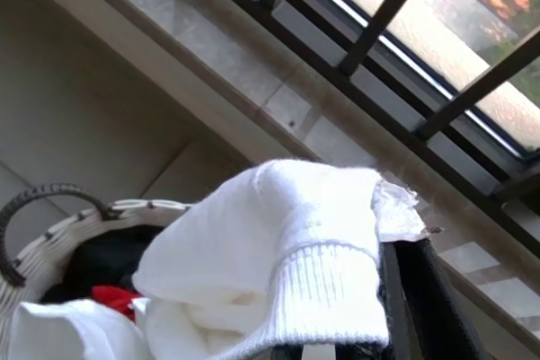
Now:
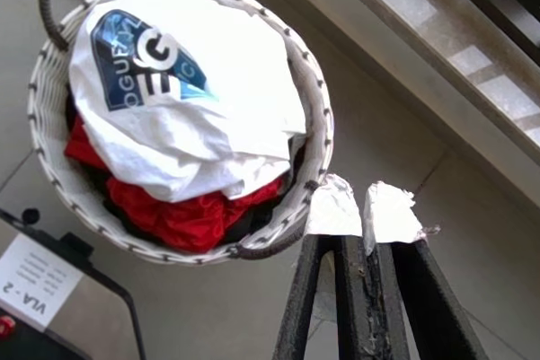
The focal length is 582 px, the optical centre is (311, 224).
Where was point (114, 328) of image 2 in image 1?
out of view
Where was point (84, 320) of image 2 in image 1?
out of view
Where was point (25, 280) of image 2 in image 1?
out of view
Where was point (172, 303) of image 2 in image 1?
out of view
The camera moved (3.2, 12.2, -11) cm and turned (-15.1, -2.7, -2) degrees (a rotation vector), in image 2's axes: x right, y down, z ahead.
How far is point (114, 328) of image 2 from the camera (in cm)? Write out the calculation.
In image 1: out of view, so can't triangulate
Estimated depth ≈ 91.7 cm
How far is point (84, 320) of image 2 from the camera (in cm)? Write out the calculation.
In image 1: out of view, so can't triangulate
Estimated depth ≈ 90.1 cm
